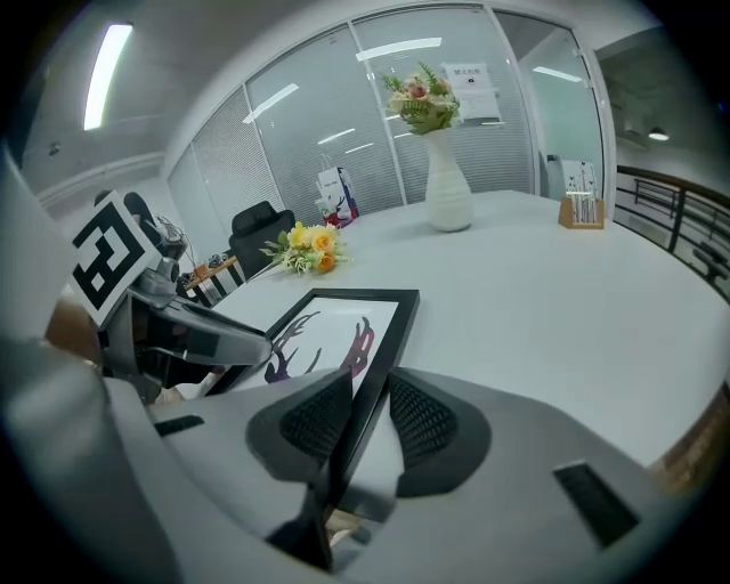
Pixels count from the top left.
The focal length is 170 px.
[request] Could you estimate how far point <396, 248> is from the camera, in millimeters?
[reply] I'd estimate 337mm.
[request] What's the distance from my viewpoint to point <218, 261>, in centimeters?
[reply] I'd say 127.2cm.
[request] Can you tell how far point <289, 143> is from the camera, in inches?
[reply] Somewhere near 46.8in.
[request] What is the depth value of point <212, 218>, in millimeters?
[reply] Roughly 1794mm from the viewpoint.
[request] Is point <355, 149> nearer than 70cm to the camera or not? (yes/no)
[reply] no
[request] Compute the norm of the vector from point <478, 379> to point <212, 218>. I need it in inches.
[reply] Close to 116.4in.
